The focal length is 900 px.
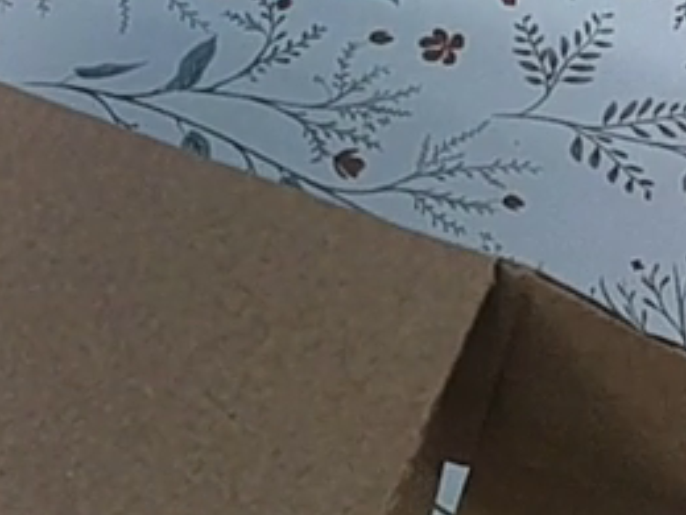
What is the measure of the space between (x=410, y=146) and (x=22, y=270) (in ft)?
0.75

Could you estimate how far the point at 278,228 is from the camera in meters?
0.10

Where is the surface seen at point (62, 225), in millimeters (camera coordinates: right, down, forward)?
(-33, -3, 103)

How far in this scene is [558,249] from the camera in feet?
0.98

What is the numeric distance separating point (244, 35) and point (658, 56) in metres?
0.16

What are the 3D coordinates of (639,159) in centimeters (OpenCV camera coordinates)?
(10.6, -3.4, 30.9)

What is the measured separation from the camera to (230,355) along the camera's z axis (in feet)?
0.31

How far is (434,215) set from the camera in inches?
11.98

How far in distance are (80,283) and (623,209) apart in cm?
24.0

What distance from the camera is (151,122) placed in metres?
0.33

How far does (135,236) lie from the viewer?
0.10 meters

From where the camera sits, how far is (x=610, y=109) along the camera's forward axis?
31.7 centimetres

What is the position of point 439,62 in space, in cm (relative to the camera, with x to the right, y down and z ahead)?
(3.6, -7.2, 32.8)

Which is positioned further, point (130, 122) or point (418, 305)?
point (130, 122)

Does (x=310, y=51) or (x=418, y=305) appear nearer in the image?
(x=418, y=305)

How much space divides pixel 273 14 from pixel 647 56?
0.15 m

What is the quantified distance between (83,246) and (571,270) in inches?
8.66

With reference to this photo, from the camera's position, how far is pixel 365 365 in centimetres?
9.5

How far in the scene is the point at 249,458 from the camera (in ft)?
0.29

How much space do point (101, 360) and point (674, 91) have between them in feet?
0.92
